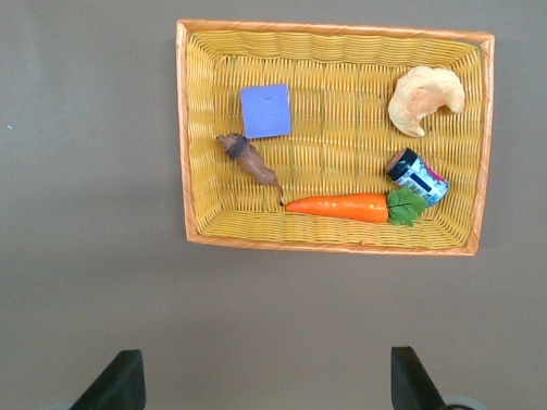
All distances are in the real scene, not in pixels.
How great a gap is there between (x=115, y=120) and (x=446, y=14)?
48.0 cm

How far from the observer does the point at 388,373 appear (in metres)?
0.642

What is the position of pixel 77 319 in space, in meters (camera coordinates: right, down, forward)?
(-0.300, 0.176, 0.664)

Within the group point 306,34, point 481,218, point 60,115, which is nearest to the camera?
point 306,34

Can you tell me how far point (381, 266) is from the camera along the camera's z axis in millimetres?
615

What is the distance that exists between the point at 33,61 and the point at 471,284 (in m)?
0.708

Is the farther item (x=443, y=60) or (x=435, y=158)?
(x=435, y=158)

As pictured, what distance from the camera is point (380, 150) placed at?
0.587 meters

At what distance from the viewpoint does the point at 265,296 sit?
0.635 metres

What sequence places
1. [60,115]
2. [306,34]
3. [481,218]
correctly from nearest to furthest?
[306,34], [481,218], [60,115]

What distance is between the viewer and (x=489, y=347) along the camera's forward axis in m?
0.625

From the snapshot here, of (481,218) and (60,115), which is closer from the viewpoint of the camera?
(481,218)

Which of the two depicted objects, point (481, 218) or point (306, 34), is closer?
point (306, 34)

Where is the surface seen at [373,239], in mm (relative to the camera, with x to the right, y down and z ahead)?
(138, 48, 571)

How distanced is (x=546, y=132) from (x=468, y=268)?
0.222 metres

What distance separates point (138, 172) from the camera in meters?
0.619

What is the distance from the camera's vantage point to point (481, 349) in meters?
0.626

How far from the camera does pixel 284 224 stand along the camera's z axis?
59.4cm

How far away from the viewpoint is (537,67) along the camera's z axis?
0.551m

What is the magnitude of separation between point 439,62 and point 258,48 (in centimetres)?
24.1

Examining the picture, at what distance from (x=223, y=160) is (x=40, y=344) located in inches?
16.19

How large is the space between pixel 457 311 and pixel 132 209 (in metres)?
0.508

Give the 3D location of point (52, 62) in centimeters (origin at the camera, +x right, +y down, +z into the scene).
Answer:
(-30.9, -20.0, 60.1)
